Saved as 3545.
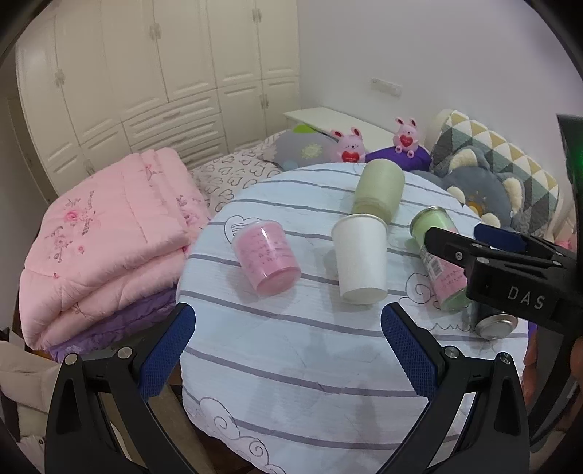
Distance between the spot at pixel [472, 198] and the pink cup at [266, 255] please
~32.6 inches
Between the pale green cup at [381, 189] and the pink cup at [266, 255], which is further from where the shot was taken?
The pale green cup
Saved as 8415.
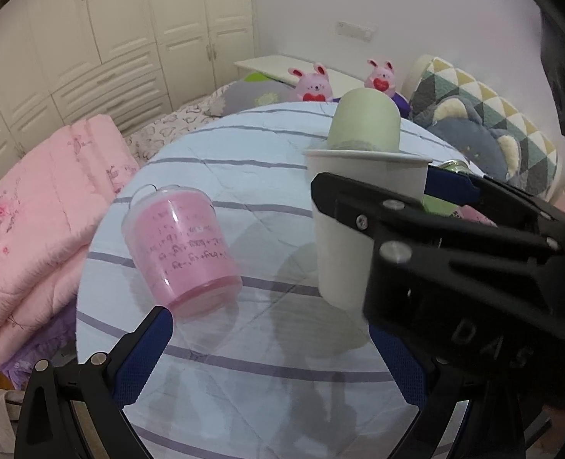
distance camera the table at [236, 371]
~5.0 inches
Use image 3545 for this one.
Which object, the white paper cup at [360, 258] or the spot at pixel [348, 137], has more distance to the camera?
The spot at pixel [348, 137]
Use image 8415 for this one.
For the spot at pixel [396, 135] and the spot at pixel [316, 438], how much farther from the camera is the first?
~4.2 inches
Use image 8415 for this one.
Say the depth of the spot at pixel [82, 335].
~4.9 inches
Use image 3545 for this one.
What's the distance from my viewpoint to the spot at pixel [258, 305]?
~9.8 inches
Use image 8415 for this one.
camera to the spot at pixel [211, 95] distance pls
~49.1 inches
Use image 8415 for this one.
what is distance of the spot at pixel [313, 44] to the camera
~45.9 inches
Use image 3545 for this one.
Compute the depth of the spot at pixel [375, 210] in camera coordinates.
~11.5 inches
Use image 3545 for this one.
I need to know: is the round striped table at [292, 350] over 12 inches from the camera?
No
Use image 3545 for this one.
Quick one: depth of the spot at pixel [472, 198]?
~24.2 inches
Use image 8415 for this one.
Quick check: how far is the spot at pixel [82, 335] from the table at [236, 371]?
~5.2 inches
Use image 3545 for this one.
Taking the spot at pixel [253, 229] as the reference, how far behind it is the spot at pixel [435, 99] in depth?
~23.0 inches
